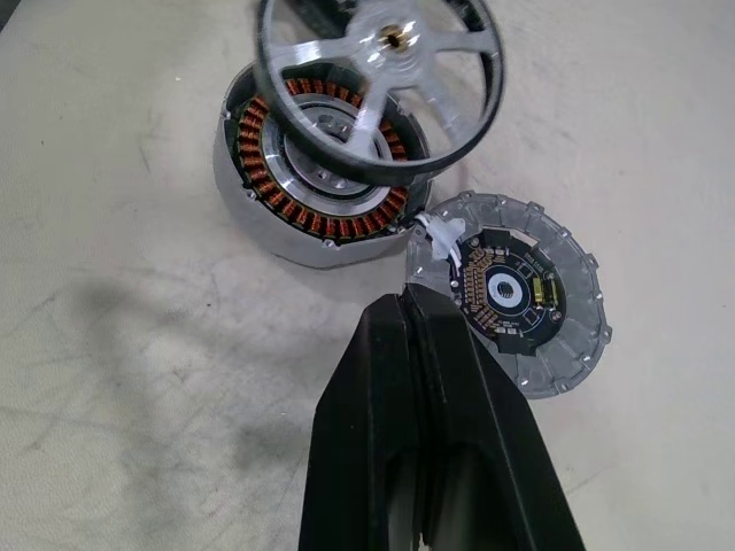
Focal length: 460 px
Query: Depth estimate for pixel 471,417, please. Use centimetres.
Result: 6.1
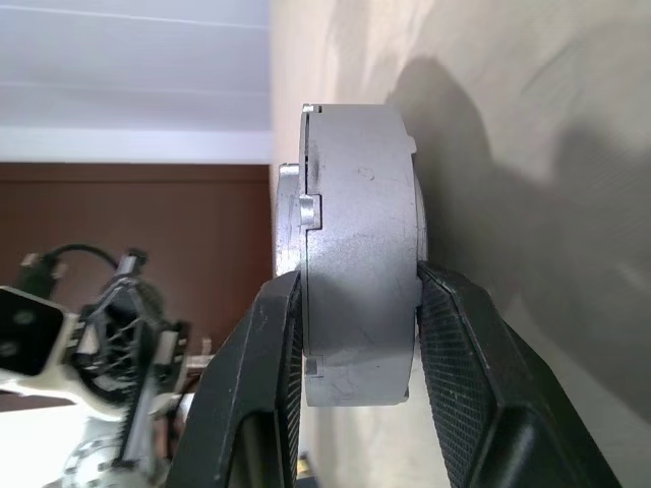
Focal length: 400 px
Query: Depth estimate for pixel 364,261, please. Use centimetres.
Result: 8.8
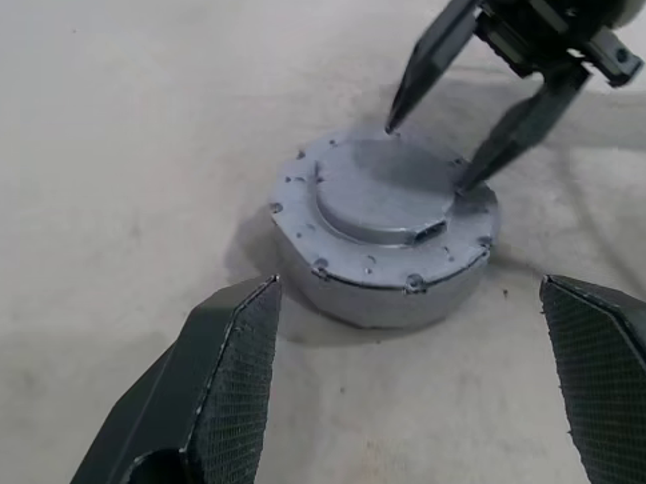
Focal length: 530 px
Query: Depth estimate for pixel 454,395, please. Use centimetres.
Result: 18.1
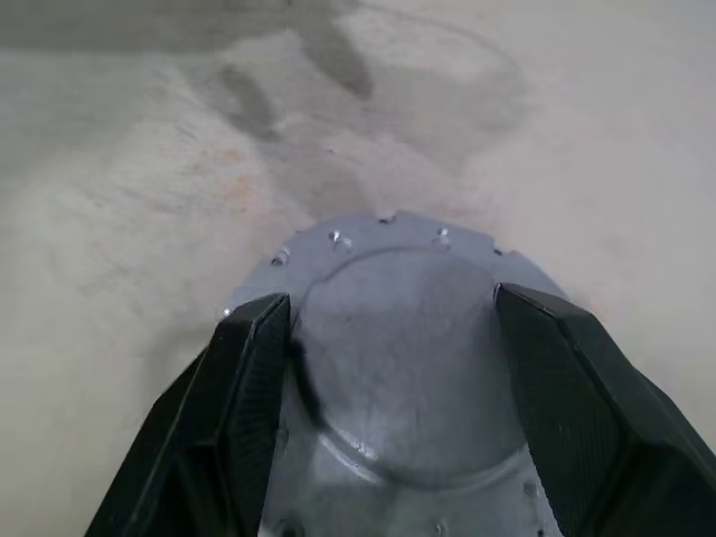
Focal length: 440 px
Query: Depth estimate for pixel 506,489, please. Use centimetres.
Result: 8.4
